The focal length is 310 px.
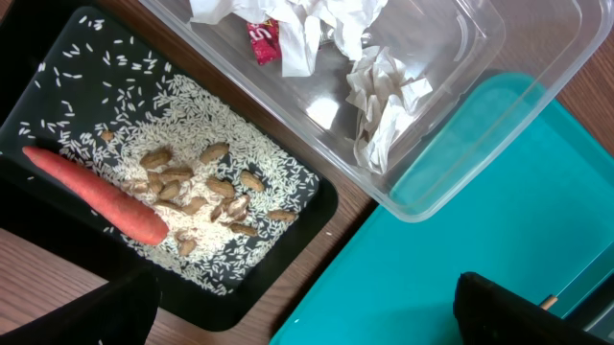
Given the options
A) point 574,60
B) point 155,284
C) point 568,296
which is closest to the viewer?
point 155,284

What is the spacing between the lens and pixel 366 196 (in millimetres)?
320

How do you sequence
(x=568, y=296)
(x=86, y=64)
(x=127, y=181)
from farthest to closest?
(x=568, y=296) > (x=127, y=181) > (x=86, y=64)

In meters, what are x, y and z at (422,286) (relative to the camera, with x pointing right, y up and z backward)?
(0.133, -0.131, -0.361)

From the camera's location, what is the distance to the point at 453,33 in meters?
0.276

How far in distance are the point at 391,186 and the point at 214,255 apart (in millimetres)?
190

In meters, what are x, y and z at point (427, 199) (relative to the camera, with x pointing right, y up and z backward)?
(0.083, -0.018, -0.217)

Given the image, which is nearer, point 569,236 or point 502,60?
point 502,60

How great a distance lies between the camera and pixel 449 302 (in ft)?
1.226

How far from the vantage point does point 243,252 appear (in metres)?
0.317

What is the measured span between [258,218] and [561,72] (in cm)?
26.1

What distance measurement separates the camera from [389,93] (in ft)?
0.748

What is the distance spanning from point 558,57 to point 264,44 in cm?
19.8

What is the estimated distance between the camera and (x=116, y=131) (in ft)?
0.871

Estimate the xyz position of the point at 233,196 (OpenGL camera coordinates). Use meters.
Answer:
(-0.070, -0.022, -0.295)

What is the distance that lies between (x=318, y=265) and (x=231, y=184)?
0.130 meters

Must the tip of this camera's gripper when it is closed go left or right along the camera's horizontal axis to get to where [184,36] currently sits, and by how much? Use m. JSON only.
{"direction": "left", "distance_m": 0.066}

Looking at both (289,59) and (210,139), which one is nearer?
(289,59)

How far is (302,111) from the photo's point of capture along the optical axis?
0.282 m

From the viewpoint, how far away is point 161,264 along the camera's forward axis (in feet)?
1.013

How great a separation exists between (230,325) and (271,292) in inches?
2.18

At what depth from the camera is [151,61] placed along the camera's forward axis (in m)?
0.254

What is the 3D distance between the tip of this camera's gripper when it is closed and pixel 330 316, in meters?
0.295

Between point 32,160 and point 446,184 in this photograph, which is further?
point 32,160

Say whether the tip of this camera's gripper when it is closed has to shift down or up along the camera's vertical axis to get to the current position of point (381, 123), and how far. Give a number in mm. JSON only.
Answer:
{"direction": "up", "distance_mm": 69}

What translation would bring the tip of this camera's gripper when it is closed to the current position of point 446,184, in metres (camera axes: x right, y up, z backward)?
(0.096, 0.026, -0.118)

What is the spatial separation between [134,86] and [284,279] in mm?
235
